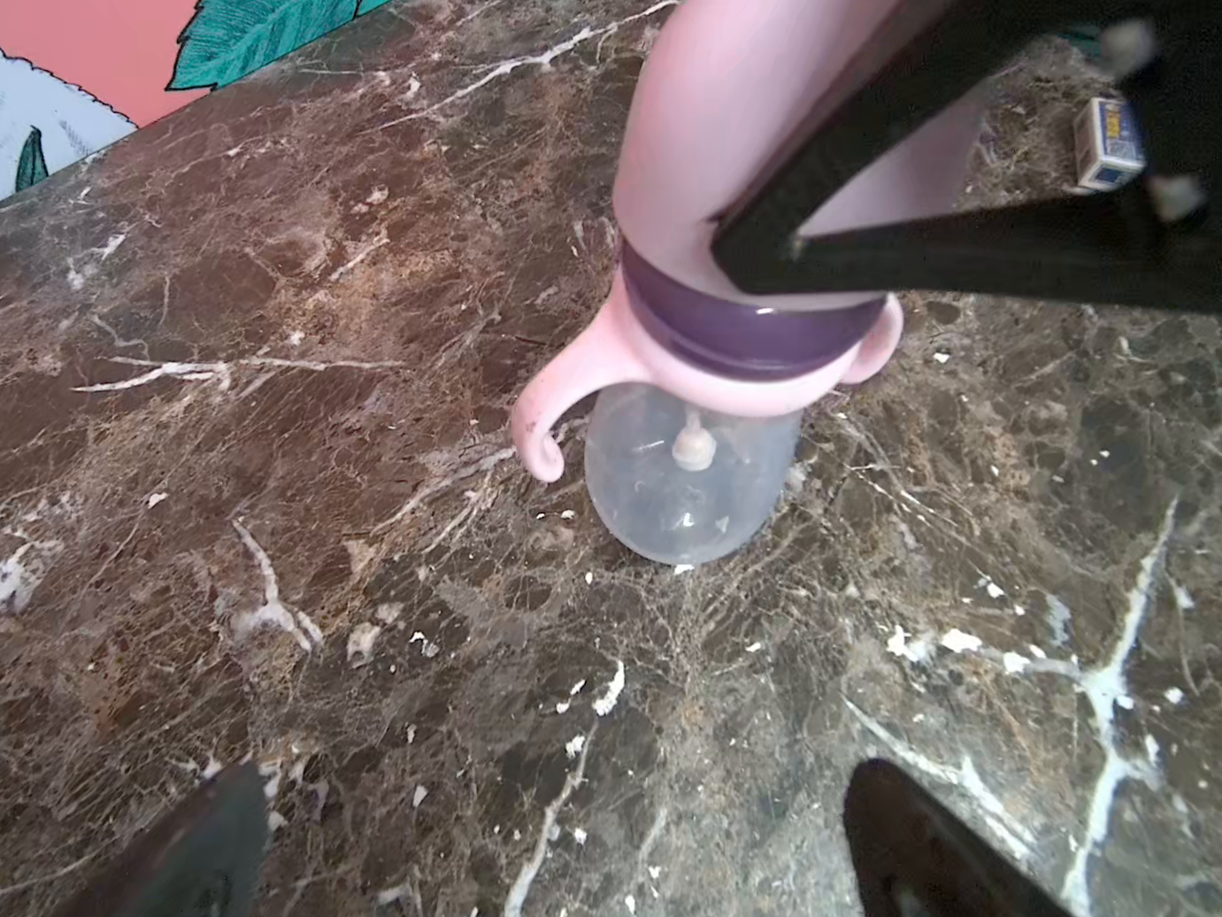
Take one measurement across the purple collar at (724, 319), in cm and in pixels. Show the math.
Physical span ~ 5.2 cm
Edges: (629, 299), (851, 347)
Apparent span = sqrt((851 - 629)**2 + (347 - 299)**2) = 227 px
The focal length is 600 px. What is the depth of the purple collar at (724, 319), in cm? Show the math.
Depth = focal length * physical span / apparent span = 600 * 5.2 / 227 = 13.7 cm
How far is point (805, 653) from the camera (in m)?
0.238
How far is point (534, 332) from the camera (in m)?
0.318
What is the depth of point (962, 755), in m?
0.220
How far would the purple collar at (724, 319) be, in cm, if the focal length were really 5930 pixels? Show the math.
Depth = focal length * physical span / apparent span = 5930 * 5.2 / 227 = 135.8 cm
